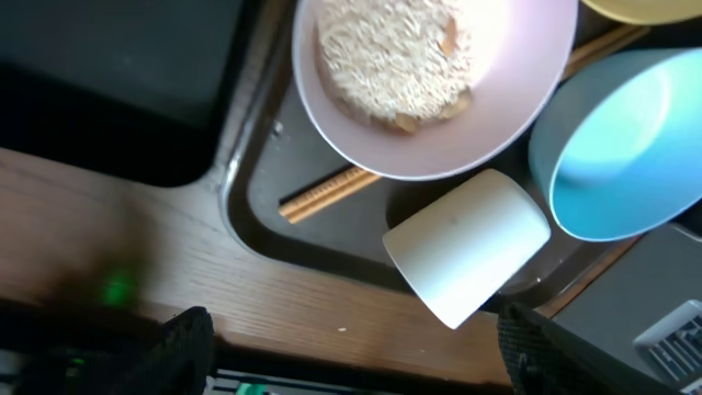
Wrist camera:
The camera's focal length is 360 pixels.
(1) So in this frame, is the small white cup at pixel (466,247) off to the left or the right of the gripper?
Solution: right
(2) Does pushing the gripper 0.11 metres ahead make its fingertips overshoot the thin wooden chopsticks at pixel (330,191)?
Solution: no
(3) Camera directions only: what left/right, up/down and forward/back move takes the thin wooden chopsticks at pixel (330,191) to the small white cup at pixel (466,247)? (Unit: metres) Roughly is fine.
Solution: right by 0.08, down by 0.03, back by 0.03
